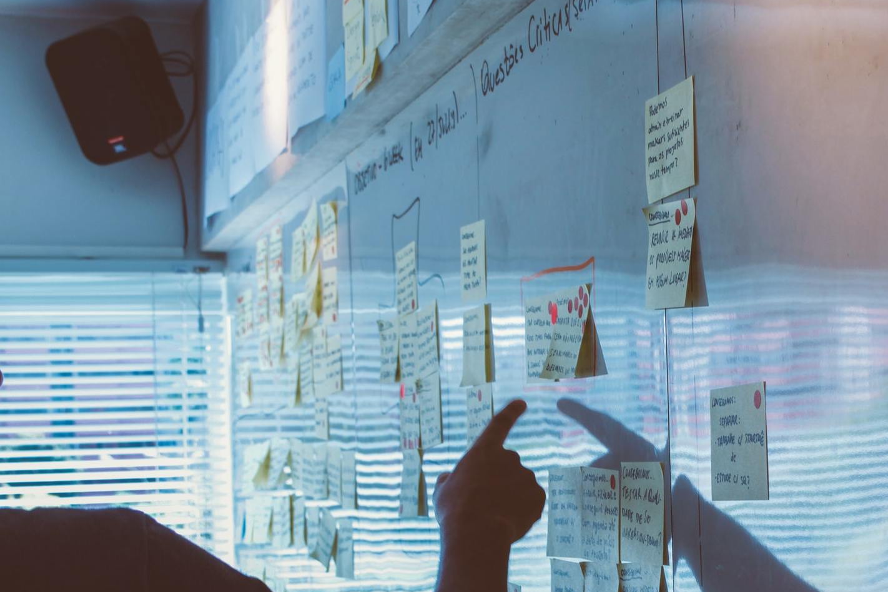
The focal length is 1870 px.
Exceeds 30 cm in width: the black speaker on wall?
nope
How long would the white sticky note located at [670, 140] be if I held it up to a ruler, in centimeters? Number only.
7
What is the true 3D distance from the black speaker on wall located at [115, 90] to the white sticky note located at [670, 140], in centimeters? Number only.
193
